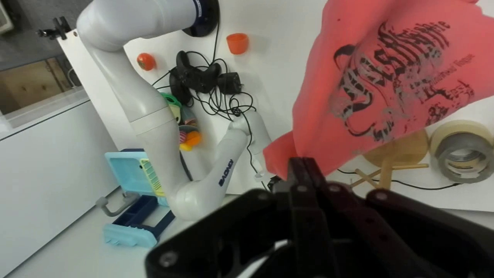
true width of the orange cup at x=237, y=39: 0.057 m
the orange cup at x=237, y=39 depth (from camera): 0.770 m
